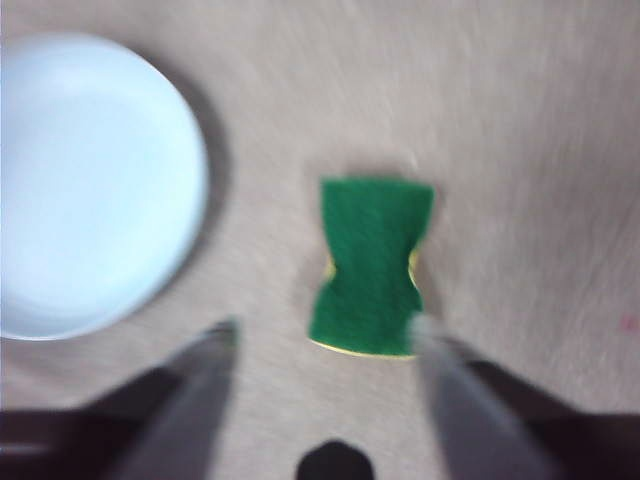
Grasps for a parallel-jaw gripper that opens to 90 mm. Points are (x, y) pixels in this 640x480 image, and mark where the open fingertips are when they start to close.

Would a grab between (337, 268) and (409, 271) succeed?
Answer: No

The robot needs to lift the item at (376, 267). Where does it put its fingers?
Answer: [[312, 264], [436, 275]]

